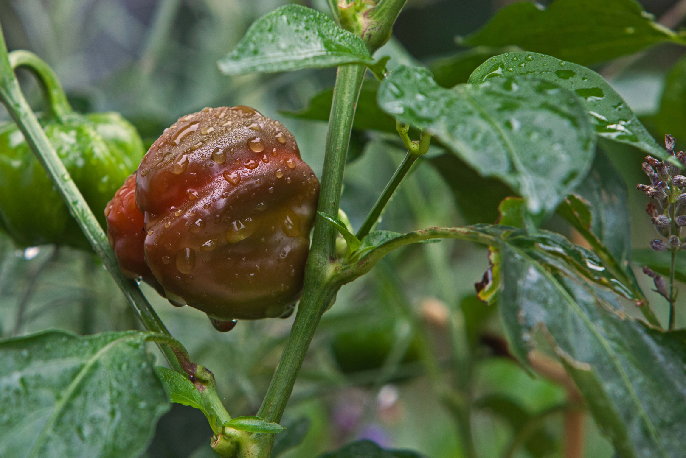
How wide is the ripening red pepper at (219, 215), so I know how far to open the claw? No need to be exact. Answer: 63 mm
Q: distance between the ripening red pepper at (219, 215) and the green plant stem at (320, 243)? No need to be exact. Answer: 29 mm
How far does the ripening red pepper at (219, 215) lie from the point of view of this shot? No need to be exact. Answer: 225 mm
